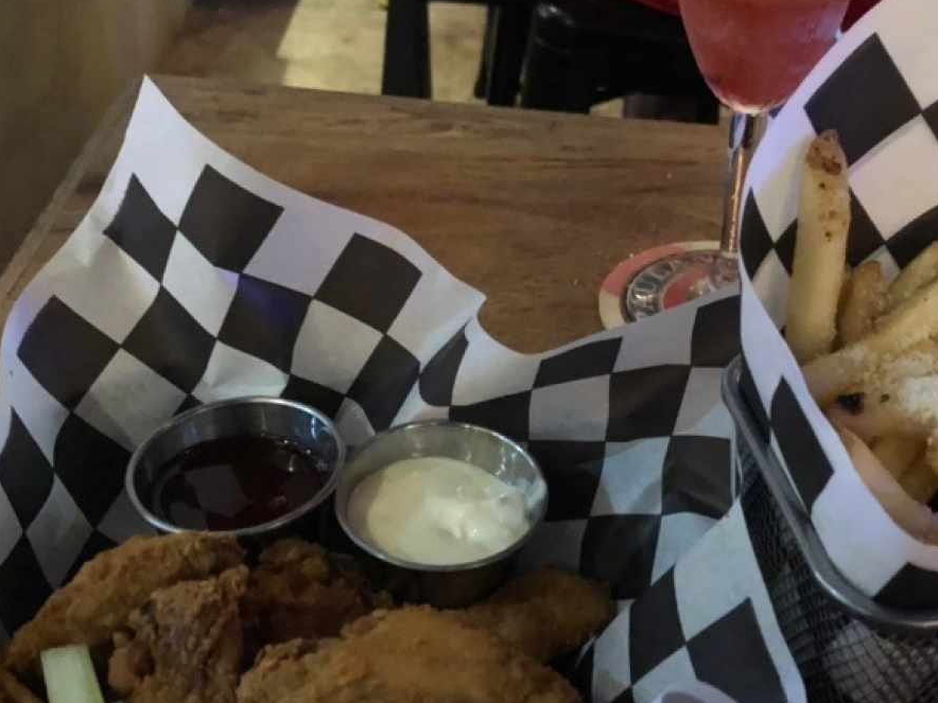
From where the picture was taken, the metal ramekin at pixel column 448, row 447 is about 61.1cm away.
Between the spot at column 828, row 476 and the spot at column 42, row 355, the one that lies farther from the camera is the spot at column 42, row 355.
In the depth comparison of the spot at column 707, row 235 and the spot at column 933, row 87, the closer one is the spot at column 933, row 87.
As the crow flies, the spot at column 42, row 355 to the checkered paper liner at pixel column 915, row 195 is 25.4cm.
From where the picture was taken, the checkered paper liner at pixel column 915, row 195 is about 57.1cm away.
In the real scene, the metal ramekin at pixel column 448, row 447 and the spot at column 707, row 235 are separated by 20.2cm, point to point.
